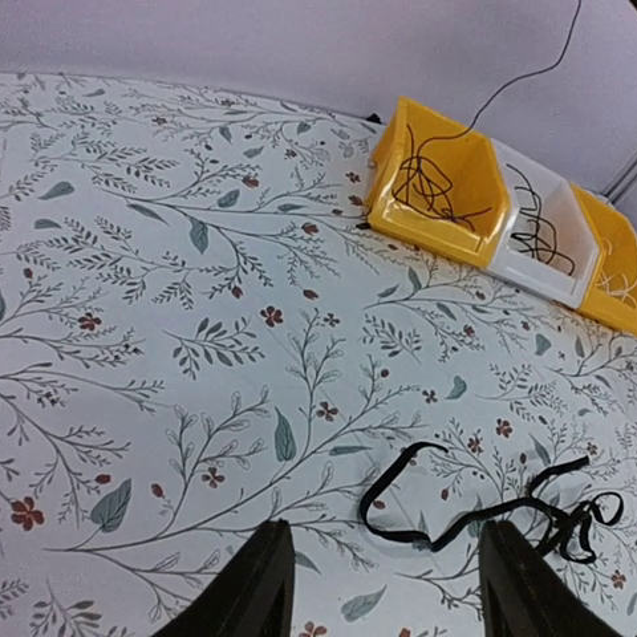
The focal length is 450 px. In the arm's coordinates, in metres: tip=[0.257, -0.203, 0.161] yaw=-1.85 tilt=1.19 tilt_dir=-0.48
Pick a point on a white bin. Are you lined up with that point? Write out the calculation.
White bin: at (536, 268)
Spot straight below the gripper: (255, 585)
Error right in the image ~ 0.219 m
Error up in the image ~ 0.289 m
Image right, in the arm's axes = (cos(yaw), sin(yaw)) = (cos(-1.85), sin(-1.85)) = (-0.276, -0.961)
Image up, in the arm's axes = (-sin(yaw), cos(yaw)) = (0.961, -0.276)
Move = error right * image right + error up * image up = 0.219 * (-0.276, -0.961) + 0.289 * (0.961, -0.276) = (0.217, -0.290) m
New position = tip + move = (0.257, -0.203) + (0.217, -0.290) = (0.474, -0.493) m
Length of the move = sqrt(0.217**2 + (-0.290)**2) = 0.362 m
Lined up (within 0.02 m)? 0.362 >= 0.02, so no
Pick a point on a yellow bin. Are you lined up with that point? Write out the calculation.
Yellow bin: at (438, 198)
Spot straight below the gripper: (255, 585)
Error right in the image ~ 0.134 m
Error up in the image ~ 0.391 m
Image right, in the arm's axes = (cos(yaw), sin(yaw)) = (cos(-1.85), sin(-1.85)) = (-0.276, -0.961)
Image up, in the arm's axes = (-sin(yaw), cos(yaw)) = (0.961, -0.276)
Move = error right * image right + error up * image up = 0.134 * (-0.276, -0.961) + 0.391 * (0.961, -0.276) = (0.339, -0.237) m
New position = tip + move = (0.257, -0.203) + (0.339, -0.237) = (0.596, -0.440) m
Length of the move = sqrt(0.339**2 + (-0.237)**2) = 0.414 m
Lined up (within 0.02 m)? 0.414 >= 0.02, so no
